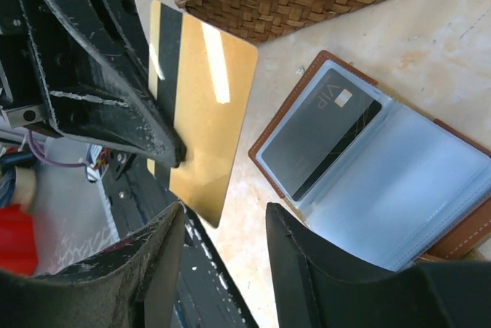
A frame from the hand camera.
Looking at this frame, how far are the fingertips from the reddish-brown leather card holder at (479,214) (cm)?

12.3 centimetres.

Looking at this frame, how far are the fingertips from the dark grey VIP card at (322,137) (cm)?

10.2 centimetres.

Looking at this frame, how far are the fingertips from the thin gold-tan credit card at (210,112) (cm)?

5.0 centimetres.

